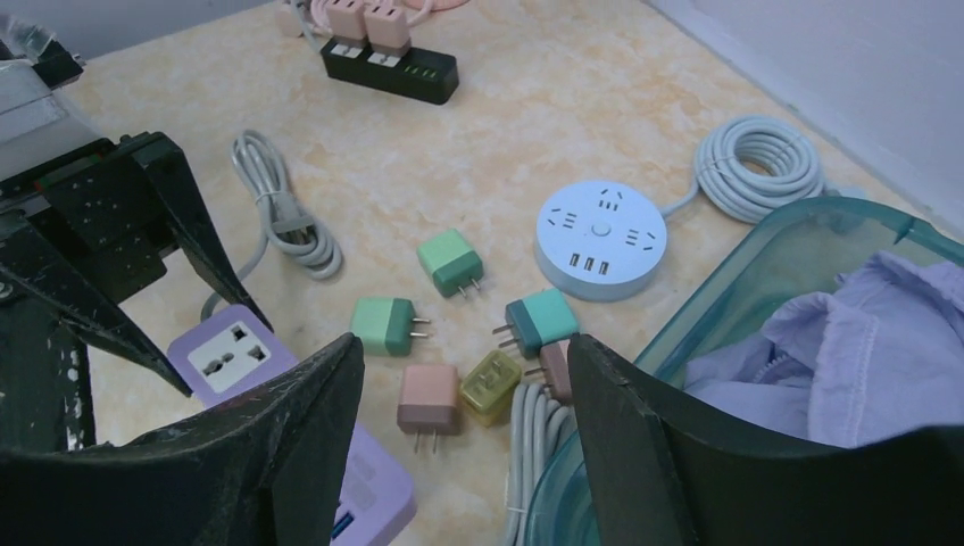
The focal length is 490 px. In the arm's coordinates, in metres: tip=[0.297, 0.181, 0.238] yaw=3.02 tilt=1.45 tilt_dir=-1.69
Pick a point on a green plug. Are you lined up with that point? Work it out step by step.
Green plug: at (450, 261)
Spot straight below the gripper: (481, 486)
Offset right in the image ≈ -0.024 m
Offset up in the image ≈ 0.167 m
Image right, in the arm's axes = (cos(yaw), sin(yaw)) = (cos(3.02), sin(3.02)) = (-0.993, 0.121)
Image up, in the arm's axes = (-sin(yaw), cos(yaw)) = (-0.121, -0.993)
Move = offset right × image right + offset up × image up = -0.024 × (-0.993, 0.121) + 0.167 × (-0.121, -0.993) = (0.004, -0.169) m
Goal = tip + move = (0.297, 0.181) + (0.004, -0.169) = (0.301, 0.012) m
Distance to move = √(0.004² + (-0.169)²) = 0.169 m
Lined up (within 0.02 m)? 0.169 ≥ 0.02, so no
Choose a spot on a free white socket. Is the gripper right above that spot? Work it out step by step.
Free white socket: at (600, 224)
Spot straight below the gripper: (481, 486)
Offset right in the image ≈ 0.101 m
Offset up in the image ≈ 0.197 m
Image right, in the arm's axes = (cos(yaw), sin(yaw)) = (cos(3.02), sin(3.02)) = (-0.993, 0.121)
Image up, in the arm's axes = (-sin(yaw), cos(yaw)) = (-0.121, -0.993)
Move = offset right × image right + offset up × image up = 0.101 × (-0.993, 0.121) + 0.197 × (-0.121, -0.993) = (-0.124, -0.183) m
Goal = tip + move = (0.297, 0.181) + (-0.124, -0.183) = (0.173, -0.002) m
Distance to move = √((-0.124)² + (-0.183)²) = 0.221 m
Lined up (within 0.02 m)? 0.221 ≥ 0.02, so no
